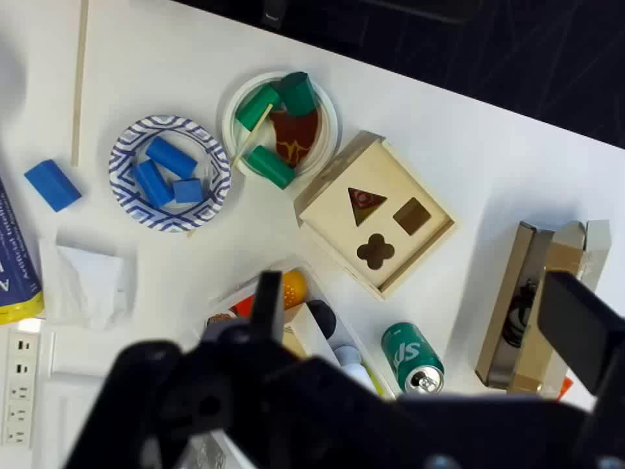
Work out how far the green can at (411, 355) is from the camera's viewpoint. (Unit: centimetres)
68.7
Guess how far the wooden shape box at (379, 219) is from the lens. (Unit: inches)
25.3
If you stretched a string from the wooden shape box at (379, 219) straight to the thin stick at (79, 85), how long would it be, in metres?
0.422
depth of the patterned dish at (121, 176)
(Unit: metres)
0.620
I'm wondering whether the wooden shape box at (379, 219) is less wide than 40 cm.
Yep.
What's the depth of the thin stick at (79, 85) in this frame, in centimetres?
60.7
